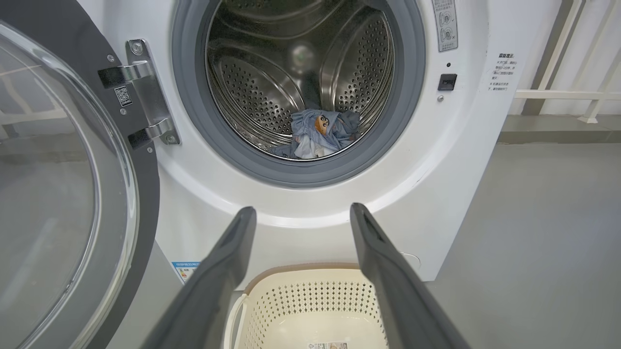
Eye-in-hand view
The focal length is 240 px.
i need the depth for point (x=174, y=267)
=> About 478 mm.
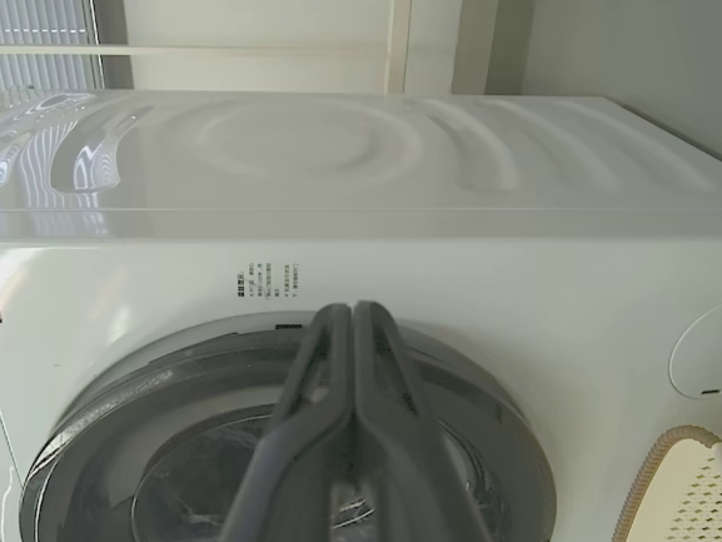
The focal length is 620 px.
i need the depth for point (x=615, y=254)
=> About 463 mm.
